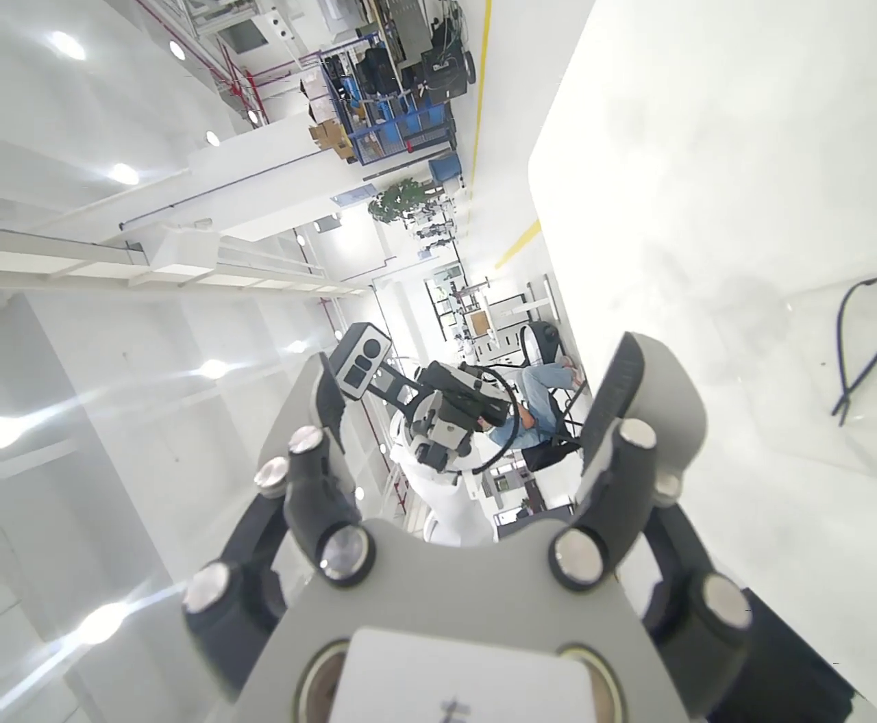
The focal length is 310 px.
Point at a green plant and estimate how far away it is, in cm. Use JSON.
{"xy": [406, 196], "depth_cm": 525.8}
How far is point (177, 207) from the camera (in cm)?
447.0
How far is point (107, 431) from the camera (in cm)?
319.3
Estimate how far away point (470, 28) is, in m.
2.64
